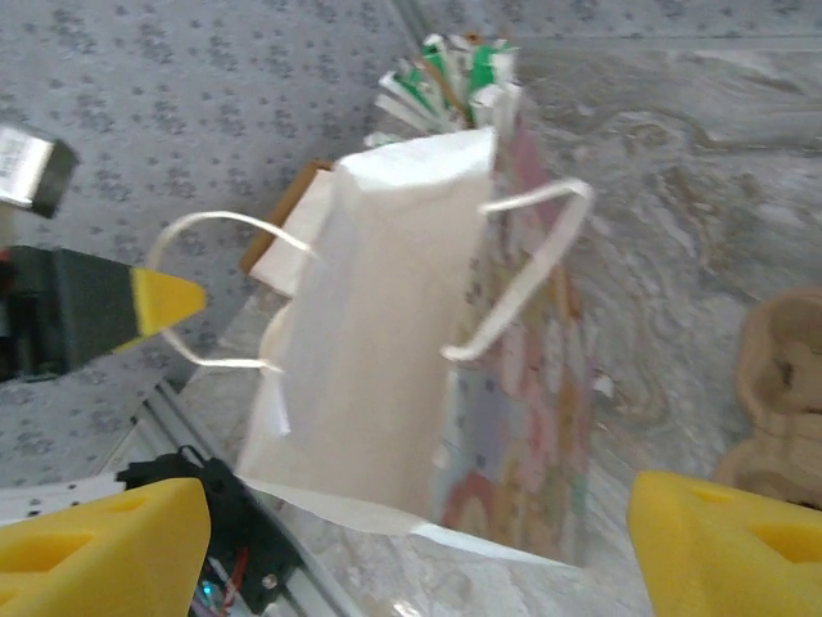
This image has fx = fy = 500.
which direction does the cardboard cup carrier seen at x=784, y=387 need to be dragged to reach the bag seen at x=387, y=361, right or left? left
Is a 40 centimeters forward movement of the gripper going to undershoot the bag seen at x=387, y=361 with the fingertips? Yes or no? no
